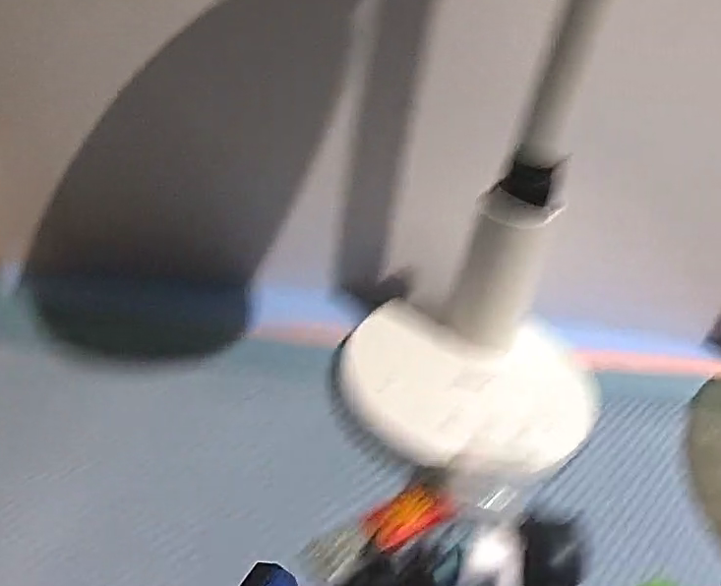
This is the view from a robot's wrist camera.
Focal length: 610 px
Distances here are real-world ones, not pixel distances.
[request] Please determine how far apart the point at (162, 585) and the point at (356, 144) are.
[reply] roughly 0.284 metres
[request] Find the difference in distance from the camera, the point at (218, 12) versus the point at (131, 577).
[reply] roughly 0.100 metres
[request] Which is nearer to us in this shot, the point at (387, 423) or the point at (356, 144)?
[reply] the point at (387, 423)
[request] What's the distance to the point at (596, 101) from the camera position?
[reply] roughly 0.366 metres
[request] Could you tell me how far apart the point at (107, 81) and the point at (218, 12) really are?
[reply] roughly 0.086 metres
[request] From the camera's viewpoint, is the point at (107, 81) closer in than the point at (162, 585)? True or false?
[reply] false
